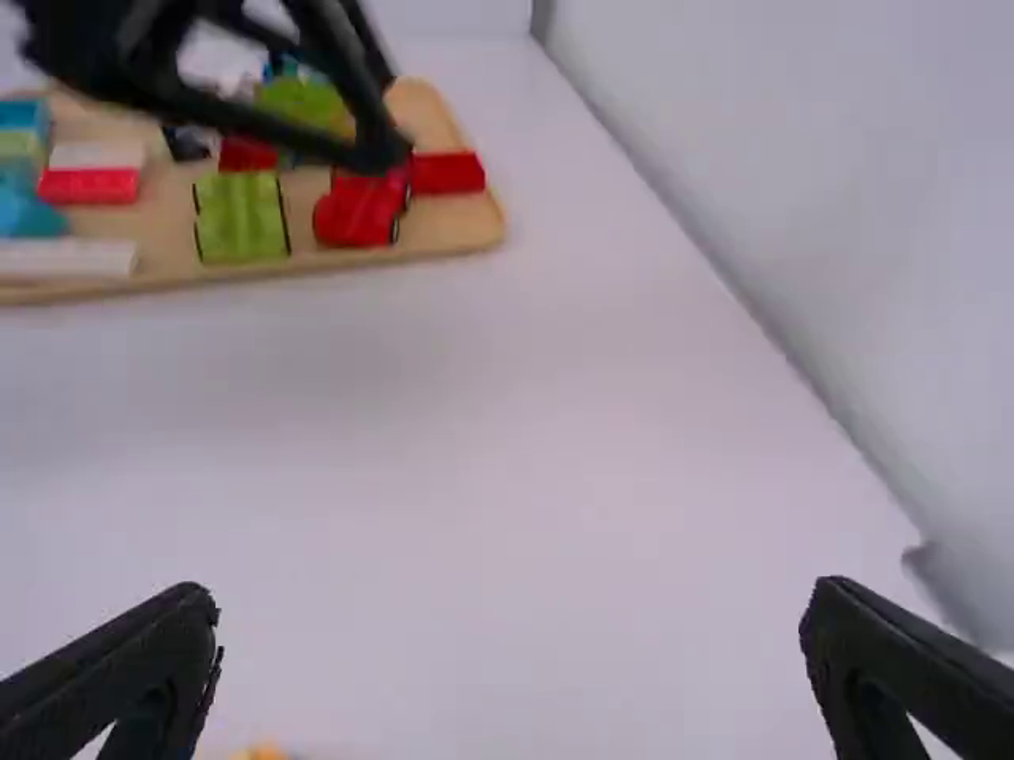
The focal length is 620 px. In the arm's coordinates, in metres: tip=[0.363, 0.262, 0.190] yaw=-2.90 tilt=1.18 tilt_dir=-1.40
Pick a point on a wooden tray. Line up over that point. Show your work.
Wooden tray: at (441, 228)
Spot straight below the gripper: below the image
Error right in the image ≈ -0.026 m
Error up in the image ≈ 0.395 m
Image right, in the arm's axes = (cos(yaw), sin(yaw)) = (cos(-2.90), sin(-2.90)) = (-0.971, -0.239)
Image up, in the arm's axes = (-sin(yaw), cos(yaw)) = (0.239, -0.971)
Move = error right × image right + error up × image up = -0.026 × (-0.971, -0.239) + 0.395 × (0.239, -0.971) = (0.120, -0.377) m
New position = tip + move = (0.363, 0.262) + (0.120, -0.377) = (0.483, -0.115) m
Length of the move = √(0.120² + (-0.377)²) = 0.396 m
Lined up before the move (within 0.02 m)? 0.396 ≥ 0.02, so no
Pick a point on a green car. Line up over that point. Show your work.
Green car: at (241, 228)
Spot straight below the gripper: below the image
Error right in the image ≈ -0.166 m
Error up in the image ≈ 0.338 m
Image right, in the arm's axes = (cos(yaw), sin(yaw)) = (cos(-2.90), sin(-2.90)) = (-0.971, -0.239)
Image up, in the arm's axes = (-sin(yaw), cos(yaw)) = (0.239, -0.971)
Move = error right × image right + error up × image up = -0.166 × (-0.971, -0.239) + 0.338 × (0.239, -0.971) = (0.242, -0.289) m
New position = tip + move = (0.363, 0.262) + (0.242, -0.289) = (0.605, -0.027) m
Length of the move = √(0.242² + (-0.289)²) = 0.377 m
Lined up before the move (within 0.02 m)? 0.377 ≥ 0.02, so no
